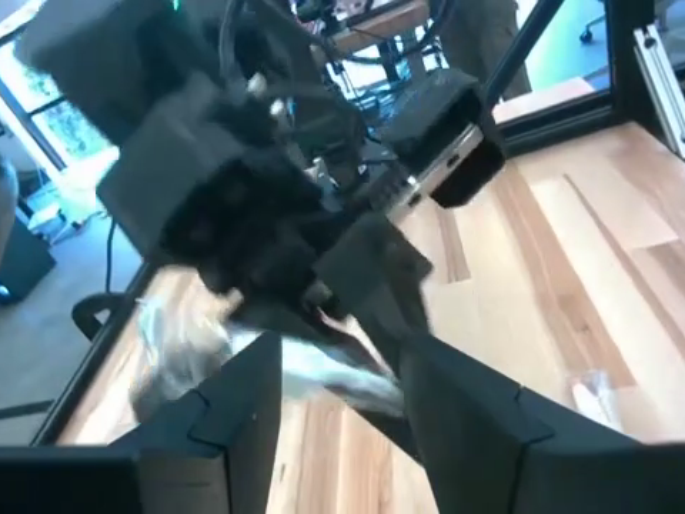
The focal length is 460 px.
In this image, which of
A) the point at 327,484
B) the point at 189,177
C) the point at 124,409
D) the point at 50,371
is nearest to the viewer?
the point at 189,177

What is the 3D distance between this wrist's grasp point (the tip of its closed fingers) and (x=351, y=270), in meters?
0.051

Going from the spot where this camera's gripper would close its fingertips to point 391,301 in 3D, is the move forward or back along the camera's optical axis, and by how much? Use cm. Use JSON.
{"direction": "forward", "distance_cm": 4.7}

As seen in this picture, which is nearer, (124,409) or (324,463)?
(324,463)

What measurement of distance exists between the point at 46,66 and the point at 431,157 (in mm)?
145

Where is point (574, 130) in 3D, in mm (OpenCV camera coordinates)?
(292, -160, 608)

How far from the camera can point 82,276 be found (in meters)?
3.117

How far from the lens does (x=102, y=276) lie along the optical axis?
301.4cm

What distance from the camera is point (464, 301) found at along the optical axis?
0.457m

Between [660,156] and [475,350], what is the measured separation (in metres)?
0.316

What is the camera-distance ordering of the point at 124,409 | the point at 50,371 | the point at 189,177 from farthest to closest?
the point at 50,371, the point at 124,409, the point at 189,177

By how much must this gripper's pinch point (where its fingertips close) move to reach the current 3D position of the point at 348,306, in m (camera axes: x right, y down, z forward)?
(0.001, -0.003, 0.050)

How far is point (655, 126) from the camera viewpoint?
56.5 cm

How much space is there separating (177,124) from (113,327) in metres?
0.601

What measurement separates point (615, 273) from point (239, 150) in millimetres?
390

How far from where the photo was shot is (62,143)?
4762mm

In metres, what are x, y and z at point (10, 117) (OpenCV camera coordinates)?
(-3.400, -1.431, 4.446)

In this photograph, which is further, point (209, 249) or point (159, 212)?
point (209, 249)

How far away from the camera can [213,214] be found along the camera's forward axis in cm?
15.3

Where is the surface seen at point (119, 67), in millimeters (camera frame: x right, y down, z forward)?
(-82, -70, 164)

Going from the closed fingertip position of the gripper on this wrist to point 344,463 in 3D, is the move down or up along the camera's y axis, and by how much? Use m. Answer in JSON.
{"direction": "down", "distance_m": 0.143}

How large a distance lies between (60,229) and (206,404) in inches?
181.50

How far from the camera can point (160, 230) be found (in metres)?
0.138

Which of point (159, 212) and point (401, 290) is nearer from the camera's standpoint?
point (159, 212)

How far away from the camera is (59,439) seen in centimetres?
51.3

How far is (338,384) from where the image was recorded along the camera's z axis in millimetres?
156

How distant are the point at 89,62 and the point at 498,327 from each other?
0.369 metres
